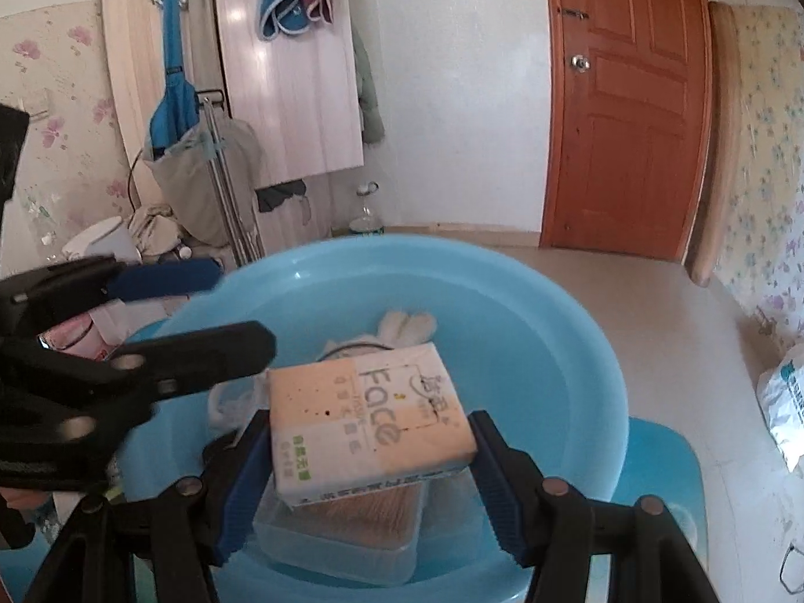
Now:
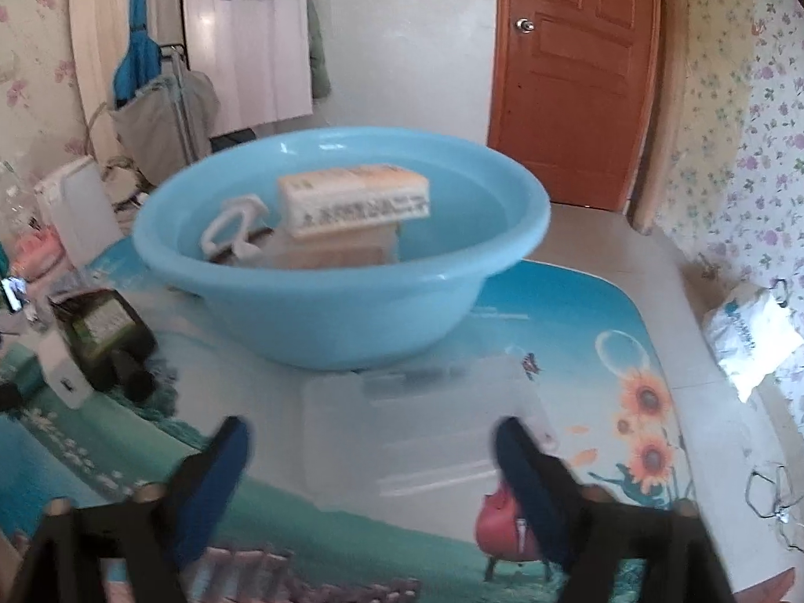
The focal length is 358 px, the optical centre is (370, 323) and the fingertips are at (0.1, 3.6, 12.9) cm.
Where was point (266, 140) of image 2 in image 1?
[283, 254]
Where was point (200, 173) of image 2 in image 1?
[212, 306]
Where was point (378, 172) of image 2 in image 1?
[404, 428]
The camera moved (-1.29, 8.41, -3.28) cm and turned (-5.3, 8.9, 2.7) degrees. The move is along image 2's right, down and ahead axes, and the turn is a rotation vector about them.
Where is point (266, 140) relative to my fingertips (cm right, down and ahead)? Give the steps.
Match in image 1: (283, 254)
Lens distortion: too large to triangulate
Depth by eye ≈ 24.9 cm
Right of the camera ≈ -8.3 cm
Down from the camera ≈ -14.6 cm
Offset = (right, down, depth) - fingertips = (-8.3, -14.6, 24.9) - (0.1, 3.6, 12.9) = (-8.4, -18.2, 12.0) cm
Between the fingers? no
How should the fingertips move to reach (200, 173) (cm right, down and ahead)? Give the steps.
Match in image 1: (212, 306)
Lens distortion: too large to triangulate
Depth by eye ≈ 21.3 cm
Right of the camera ≈ -11.9 cm
Down from the camera ≈ -10.4 cm
Offset = (right, down, depth) - fingertips = (-11.9, -10.4, 21.3) - (0.1, 3.6, 12.9) = (-12.0, -14.0, 8.4) cm
Between the fingers? no
